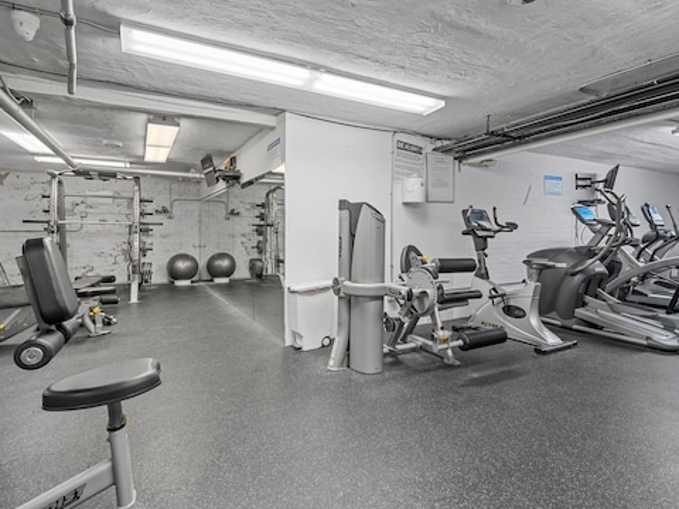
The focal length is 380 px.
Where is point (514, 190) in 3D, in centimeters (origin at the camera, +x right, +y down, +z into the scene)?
(265, -98, 559)

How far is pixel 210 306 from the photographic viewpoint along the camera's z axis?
6.36 metres

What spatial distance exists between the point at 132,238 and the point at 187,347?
3.57 meters

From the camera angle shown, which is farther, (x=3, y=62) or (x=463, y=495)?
(x=3, y=62)

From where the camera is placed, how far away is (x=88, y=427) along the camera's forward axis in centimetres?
242

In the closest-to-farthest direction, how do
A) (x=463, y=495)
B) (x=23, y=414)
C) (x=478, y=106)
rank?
1. (x=463, y=495)
2. (x=23, y=414)
3. (x=478, y=106)

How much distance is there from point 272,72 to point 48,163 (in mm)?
6034

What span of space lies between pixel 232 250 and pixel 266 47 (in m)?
6.50

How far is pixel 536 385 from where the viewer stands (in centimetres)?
290

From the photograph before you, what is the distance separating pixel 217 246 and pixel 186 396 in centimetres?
623

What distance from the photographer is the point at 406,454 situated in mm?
2027

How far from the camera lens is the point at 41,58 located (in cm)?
279

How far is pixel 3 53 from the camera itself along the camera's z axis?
8.91ft

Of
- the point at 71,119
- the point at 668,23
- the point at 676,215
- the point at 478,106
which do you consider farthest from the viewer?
the point at 676,215

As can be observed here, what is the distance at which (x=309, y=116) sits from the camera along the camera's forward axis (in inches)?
155

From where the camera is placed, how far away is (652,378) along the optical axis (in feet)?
9.79

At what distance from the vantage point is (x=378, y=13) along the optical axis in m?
2.12

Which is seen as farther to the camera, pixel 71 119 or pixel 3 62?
pixel 71 119

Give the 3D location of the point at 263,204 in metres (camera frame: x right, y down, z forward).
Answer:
(-1.34, -0.91, 6.90)

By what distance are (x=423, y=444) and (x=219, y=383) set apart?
1.70 meters

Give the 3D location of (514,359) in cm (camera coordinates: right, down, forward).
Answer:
(164, 98, 349)

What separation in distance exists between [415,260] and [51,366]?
11.1 feet

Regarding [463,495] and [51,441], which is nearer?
[463,495]
